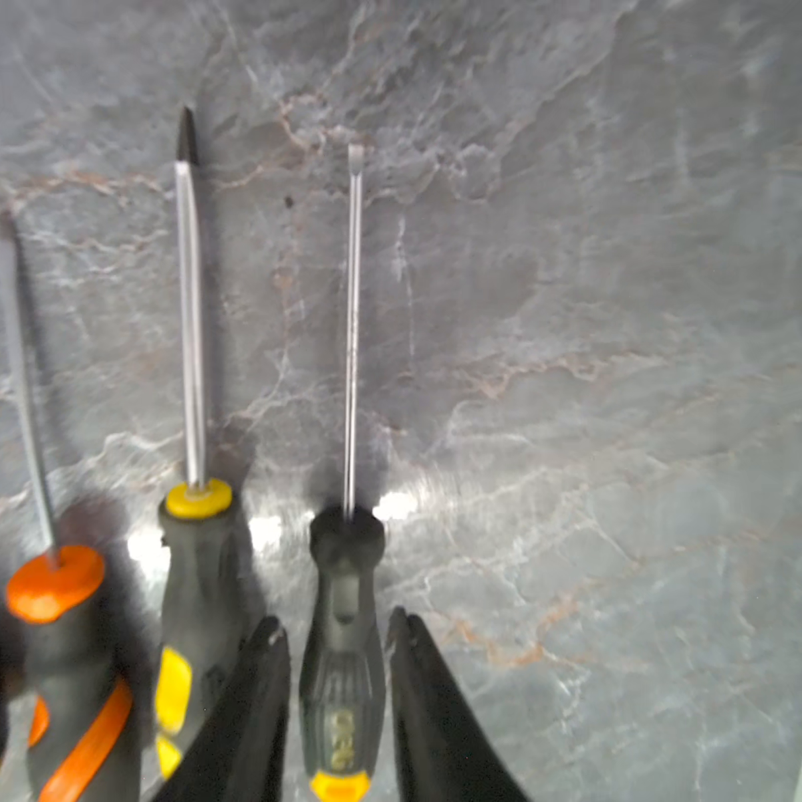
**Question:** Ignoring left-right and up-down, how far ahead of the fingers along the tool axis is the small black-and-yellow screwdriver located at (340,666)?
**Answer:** About 0.6 cm.

